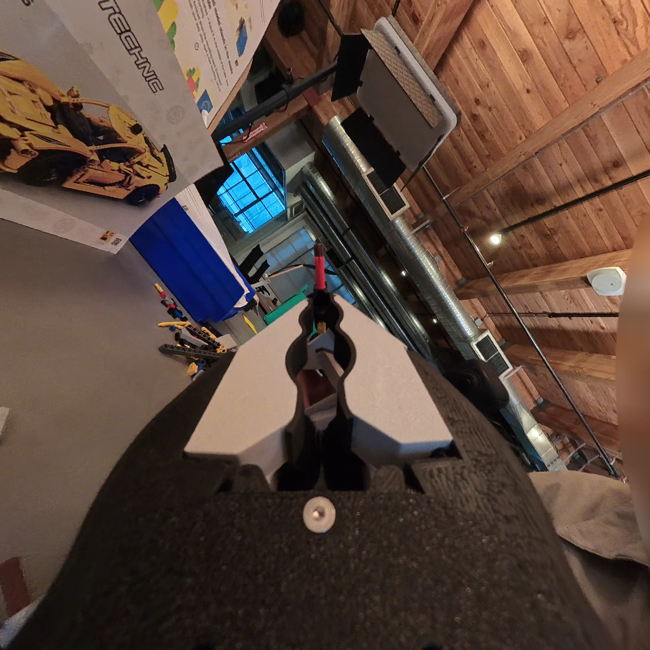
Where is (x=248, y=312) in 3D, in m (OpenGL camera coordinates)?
(-0.326, 0.052, -1.169)

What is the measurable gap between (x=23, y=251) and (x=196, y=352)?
0.175m

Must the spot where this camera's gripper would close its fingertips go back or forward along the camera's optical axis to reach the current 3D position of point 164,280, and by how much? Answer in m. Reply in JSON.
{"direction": "forward", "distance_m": 0.307}

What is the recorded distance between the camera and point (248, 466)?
60 millimetres

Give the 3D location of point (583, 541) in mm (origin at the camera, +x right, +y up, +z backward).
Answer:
(296, -247, -312)

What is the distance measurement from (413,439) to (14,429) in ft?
0.623

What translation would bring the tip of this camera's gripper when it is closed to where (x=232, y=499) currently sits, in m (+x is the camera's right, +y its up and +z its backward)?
(-0.018, -0.048, 0.101)

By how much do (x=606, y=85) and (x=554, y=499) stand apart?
2433 mm

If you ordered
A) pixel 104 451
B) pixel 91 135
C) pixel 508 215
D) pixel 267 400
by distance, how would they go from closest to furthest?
pixel 267 400, pixel 104 451, pixel 91 135, pixel 508 215

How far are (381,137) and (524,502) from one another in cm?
93.0

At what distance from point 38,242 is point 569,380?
483.9 centimetres

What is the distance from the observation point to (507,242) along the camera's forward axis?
3.266 m

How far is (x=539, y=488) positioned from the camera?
0.394 meters

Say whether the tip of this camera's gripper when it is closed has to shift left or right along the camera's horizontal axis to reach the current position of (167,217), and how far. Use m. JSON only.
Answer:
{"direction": "left", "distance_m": 0.257}

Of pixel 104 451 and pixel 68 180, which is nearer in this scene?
pixel 104 451

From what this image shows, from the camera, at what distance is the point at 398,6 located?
2.654m

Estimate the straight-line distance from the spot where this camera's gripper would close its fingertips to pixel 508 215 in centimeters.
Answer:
372.1

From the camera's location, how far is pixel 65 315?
0.215 meters

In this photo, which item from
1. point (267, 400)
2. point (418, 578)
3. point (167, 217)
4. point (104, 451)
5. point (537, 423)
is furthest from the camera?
point (537, 423)

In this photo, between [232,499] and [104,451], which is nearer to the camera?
[232,499]

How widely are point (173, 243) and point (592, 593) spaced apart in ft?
2.260

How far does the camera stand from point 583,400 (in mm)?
3609

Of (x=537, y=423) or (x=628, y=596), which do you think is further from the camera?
(x=537, y=423)

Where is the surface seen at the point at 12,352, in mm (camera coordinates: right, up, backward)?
(-182, -16, -159)

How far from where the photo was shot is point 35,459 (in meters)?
0.135

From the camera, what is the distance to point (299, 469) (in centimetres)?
14.3

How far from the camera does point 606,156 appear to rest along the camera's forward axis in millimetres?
2050
